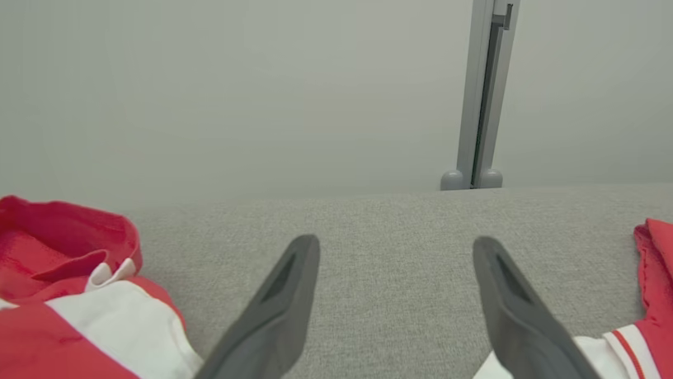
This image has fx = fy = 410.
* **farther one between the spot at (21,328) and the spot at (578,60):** The spot at (578,60).
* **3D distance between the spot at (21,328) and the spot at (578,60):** 27.3 in.
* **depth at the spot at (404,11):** 22.6 in.
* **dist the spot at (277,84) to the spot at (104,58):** 9.4 in.
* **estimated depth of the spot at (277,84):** 25.1 in.
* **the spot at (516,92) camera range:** 24.3 in.
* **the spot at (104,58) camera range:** 25.1 in.
